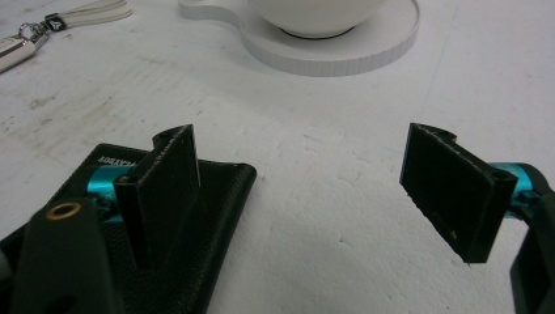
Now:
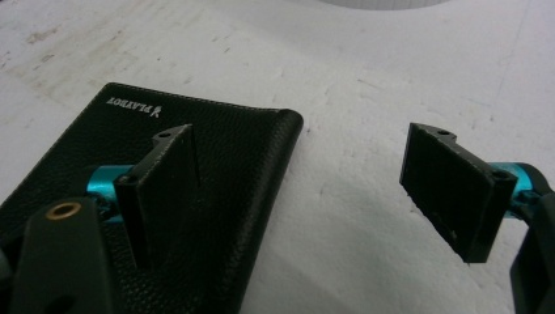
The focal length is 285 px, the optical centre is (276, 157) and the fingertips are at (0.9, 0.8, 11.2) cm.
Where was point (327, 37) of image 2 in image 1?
[281, 100]
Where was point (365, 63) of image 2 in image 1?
[311, 121]
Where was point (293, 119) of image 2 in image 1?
[248, 171]
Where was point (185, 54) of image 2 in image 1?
[165, 116]
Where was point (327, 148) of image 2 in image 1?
[277, 192]
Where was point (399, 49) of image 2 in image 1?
[338, 109]
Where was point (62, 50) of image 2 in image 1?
[59, 114]
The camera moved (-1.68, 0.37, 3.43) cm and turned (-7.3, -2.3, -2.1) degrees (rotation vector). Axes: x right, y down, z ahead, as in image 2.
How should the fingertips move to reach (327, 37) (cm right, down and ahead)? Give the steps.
In image 1: (281, 100)
Lens distortion: small
Without the rotation = (281, 100) rotated by (7.3, 2.3, 2.1) degrees = (296, 61)
Disparity in x = 296 − 327 = -31 px
Pixels from centre = 296 − 276 = 20 px
Depth = (focal length × move right − pixels from centre × move ahead) / disparity = (285 × (-1.68) − 20 × 3.43) / (-31) = (-478.8 − 68.6) / (-31) = -547.4 / (-31) = 17.7 cm
Right of the camera = (x − centre x) × depth / focal length = (327 − 276) × 17.7 / 285 = 3.2 cm
Down from the camera = (y − centre y) × depth / focal length = (37 − 157) × 17.7 / 285 = -7.5 cm
From the fingertips = (right, down, depth) − fingertips = (3.2, -7.5, 17.7) − (0.9, 0.8, 11.2) = (2.3, -8.3, 6.5) cm
Between the fingers? no
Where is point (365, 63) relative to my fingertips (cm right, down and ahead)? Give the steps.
In image 1: (311, 121)
Lens distortion: small
Without the rotation = (311, 121) rotated by (7.3, 2.3, 2.1) degrees = (326, 85)
Disparity in x = 326 − 365 = -39 px
Pixels from centre = 326 − 276 = 50 px
Depth = (focal length × move right − pixels from centre × move ahead) / disparity = (285 × (-1.68) − 50 × 3.43) / (-39) = (-478.8 − 171.5) / (-39) = -650.3 / (-39) = 16.7 cm
Right of the camera = (x − centre x) × depth / focal length = (365 − 276) × 16.7 / 285 = 5.2 cm
Down from the camera = (y − centre y) × depth / focal length = (63 − 157) × 16.7 / 285 = -5.5 cm
From the fingertips = (right, down, depth) − fingertips = (5.2, -5.5, 16.7) − (0.9, 0.8, 11.2) = (4.3, -6.3, 5.5) cm
Between the fingers? no
